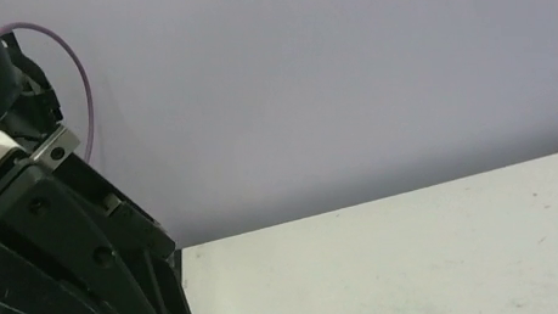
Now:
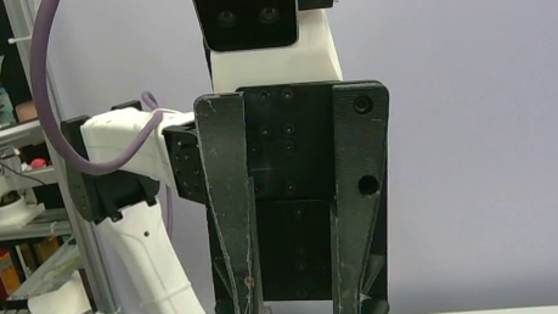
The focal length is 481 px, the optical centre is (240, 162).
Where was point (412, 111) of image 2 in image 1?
[277, 18]
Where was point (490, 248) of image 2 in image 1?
[363, 146]
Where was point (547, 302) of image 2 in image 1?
[416, 188]
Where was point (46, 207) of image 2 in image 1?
out of view
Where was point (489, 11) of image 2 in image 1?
out of view
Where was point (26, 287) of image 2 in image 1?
out of view
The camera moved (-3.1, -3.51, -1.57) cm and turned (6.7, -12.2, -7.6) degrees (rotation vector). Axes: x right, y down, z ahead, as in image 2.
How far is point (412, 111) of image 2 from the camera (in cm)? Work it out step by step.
Same point in image 1: (277, 18)
Lens distortion: small
Without the rotation = (277, 18) rotated by (-6.7, 12.2, 7.6) degrees = (396, 86)
Disparity in y = 86 - 111 = -25 px
Pixels from centre = 86 - 162 = -76 px
Depth = (focal length * move down - pixels from centre * move ahead) / disparity = (481 * (-3.51) - (-76) * (-1.57)) / (-25) = (-1688.31 - 119.32) / (-25) = -1807.63 / (-25) = 72.3 cm
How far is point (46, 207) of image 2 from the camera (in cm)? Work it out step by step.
Same point in image 1: out of view, so can't triangulate
Depth ≈ 150.4 cm
